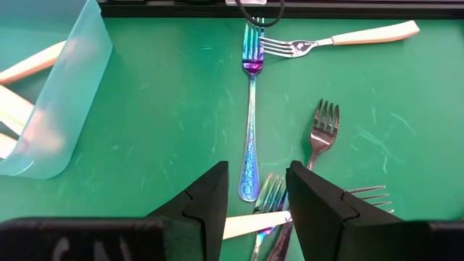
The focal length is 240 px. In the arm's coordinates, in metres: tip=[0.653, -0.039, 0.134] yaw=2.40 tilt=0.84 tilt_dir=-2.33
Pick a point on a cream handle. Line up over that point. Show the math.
Cream handle: at (249, 225)
Going straight down, the gripper lands at: (243, 211)
Gap right in the picture ≈ 0.006 m
Gap up in the picture ≈ -0.012 m
Picture right, in the arm's axes = (cos(yaw), sin(yaw)) = (cos(2.40), sin(2.40)) = (-0.737, 0.675)
Picture up, in the arm's axes = (-sin(yaw), cos(yaw)) = (-0.675, -0.737)
Move = gap right × picture right + gap up × picture up = 0.006 × (-0.737, 0.675) + (-0.012) × (-0.675, -0.737) = (0.004, 0.013) m
New position = tip + move = (0.653, -0.039) + (0.004, 0.013) = (0.657, -0.026) m
Distance to move = √(0.004² + 0.013²) = 0.014 m
Lined up already (within 0.02 m)? 0.014 < 0.02, so yes
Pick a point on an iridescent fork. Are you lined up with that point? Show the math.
Iridescent fork: at (249, 124)
Going straight down, the gripper lands at: (243, 211)
Gap right in the picture ≈ 0.008 m
Gap up in the picture ≈ 0.087 m
Picture right, in the arm's axes = (cos(yaw), sin(yaw)) = (cos(2.40), sin(2.40)) = (-0.737, 0.675)
Picture up, in the arm's axes = (-sin(yaw), cos(yaw)) = (-0.675, -0.737)
Move = gap right × picture right + gap up × picture up = 0.008 × (-0.737, 0.675) + 0.087 × (-0.675, -0.737) = (-0.065, -0.059) m
New position = tip + move = (0.653, -0.039) + (-0.065, -0.059) = (0.588, -0.098) m
Distance to move = √((-0.065)² + (-0.059)²) = 0.088 m
Lined up (within 0.02 m)? 0.088 ≥ 0.02, so no
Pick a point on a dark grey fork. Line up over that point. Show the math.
Dark grey fork: at (323, 130)
Going straight down, the gripper lands at: (243, 211)
Gap right in the picture ≈ 0.081 m
Gap up in the picture ≈ 0.076 m
Picture right, in the arm's axes = (cos(yaw), sin(yaw)) = (cos(2.40), sin(2.40)) = (-0.737, 0.675)
Picture up, in the arm's axes = (-sin(yaw), cos(yaw)) = (-0.675, -0.737)
Move = gap right × picture right + gap up × picture up = 0.081 × (-0.737, 0.675) + 0.076 × (-0.675, -0.737) = (-0.111, -0.001) m
New position = tip + move = (0.653, -0.039) + (-0.111, -0.001) = (0.542, -0.040) m
Distance to move = √((-0.111)² + (-0.001)²) = 0.111 m
Lined up already (within 0.02 m)? 0.111 ≥ 0.02, so no
